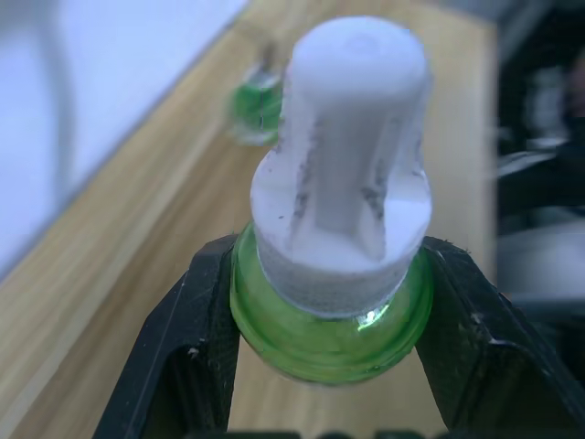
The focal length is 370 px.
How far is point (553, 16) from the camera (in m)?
0.807
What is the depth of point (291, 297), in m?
0.061
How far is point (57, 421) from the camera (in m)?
0.173
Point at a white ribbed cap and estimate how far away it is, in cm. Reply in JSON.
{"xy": [317, 228], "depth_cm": 5.6}
